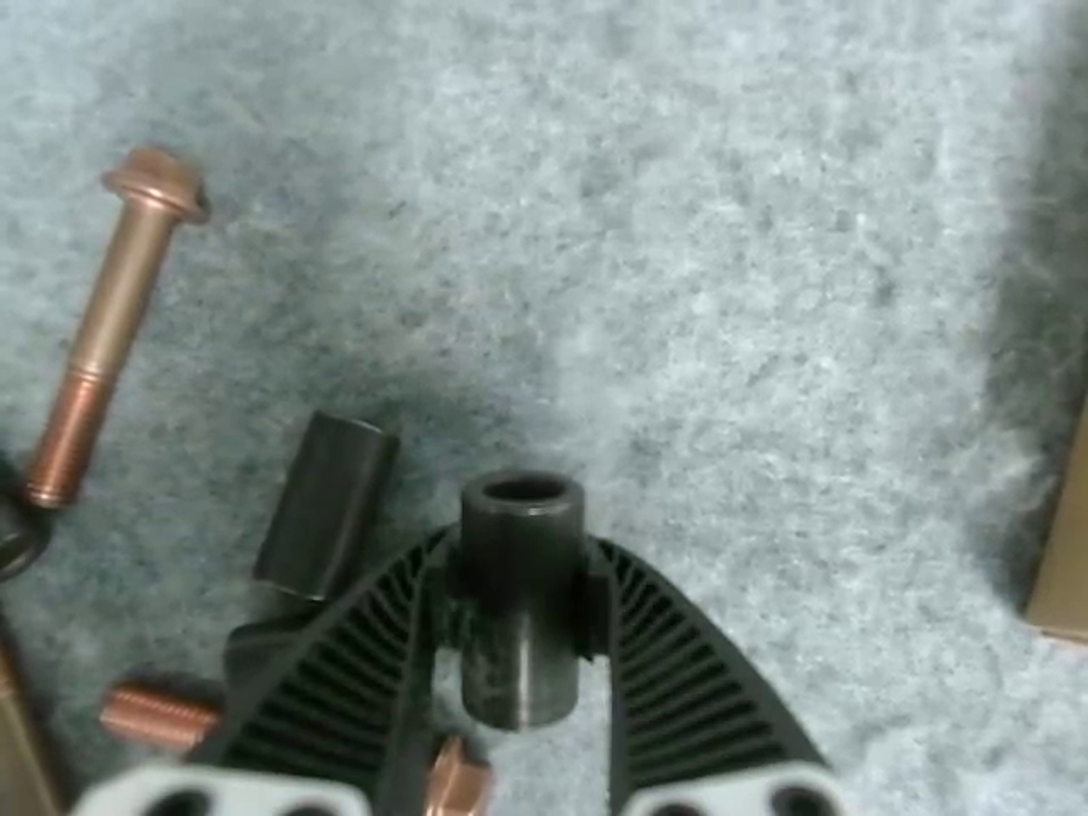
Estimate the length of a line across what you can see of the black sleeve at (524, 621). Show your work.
Physical size ≈ 3.9 cm
Edges: (524, 471), (524, 730)
Size in the image = 730 - 471 = 259 px
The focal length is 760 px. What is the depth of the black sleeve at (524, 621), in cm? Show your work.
Distance from the camera = focal length × physical size / size in the image = 760 × 3.9 / 259 = 11.4 cm
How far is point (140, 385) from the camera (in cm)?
15.6
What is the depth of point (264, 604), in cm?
14.8
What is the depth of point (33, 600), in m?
0.15
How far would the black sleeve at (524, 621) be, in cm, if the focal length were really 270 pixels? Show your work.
Distance from the camera = focal length × physical size / size in the image = 270 × 3.9 / 259 = 4.1 cm
